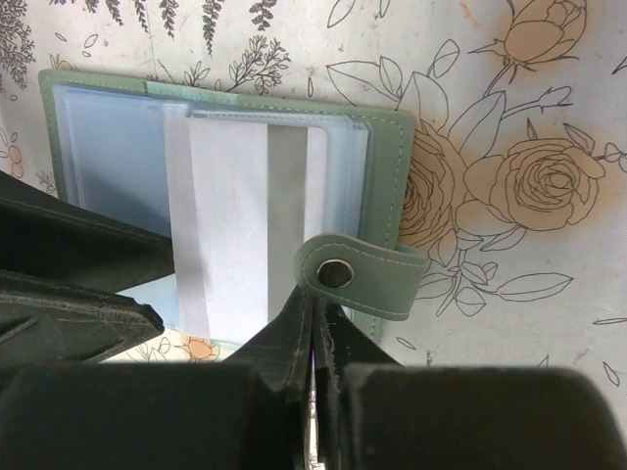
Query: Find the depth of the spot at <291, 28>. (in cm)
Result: about 13.5 cm
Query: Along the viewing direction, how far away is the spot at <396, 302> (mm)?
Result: about 122 mm
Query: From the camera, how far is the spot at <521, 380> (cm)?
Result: about 3.2 cm
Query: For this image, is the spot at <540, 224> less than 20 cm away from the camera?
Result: yep
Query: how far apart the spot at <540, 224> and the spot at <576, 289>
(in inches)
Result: about 0.8 in
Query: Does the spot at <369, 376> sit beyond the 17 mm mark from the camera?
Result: yep
